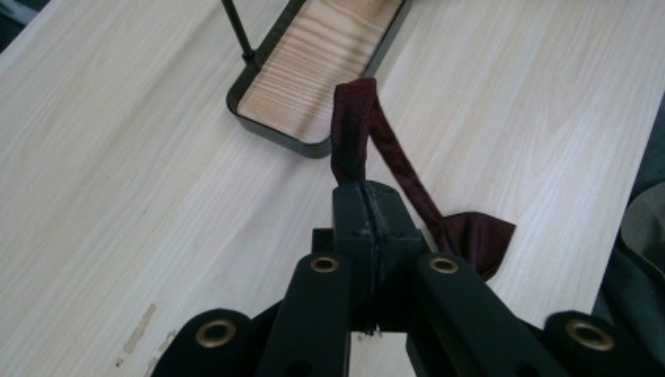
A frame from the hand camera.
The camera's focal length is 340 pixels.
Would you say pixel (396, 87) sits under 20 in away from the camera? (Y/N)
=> Y
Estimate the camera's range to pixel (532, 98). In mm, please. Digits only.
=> 294
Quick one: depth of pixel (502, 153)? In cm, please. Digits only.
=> 28.1
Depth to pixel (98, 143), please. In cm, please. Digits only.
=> 31.7
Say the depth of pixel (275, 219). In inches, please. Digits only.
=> 11.0
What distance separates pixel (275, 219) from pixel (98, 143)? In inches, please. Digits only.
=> 7.5
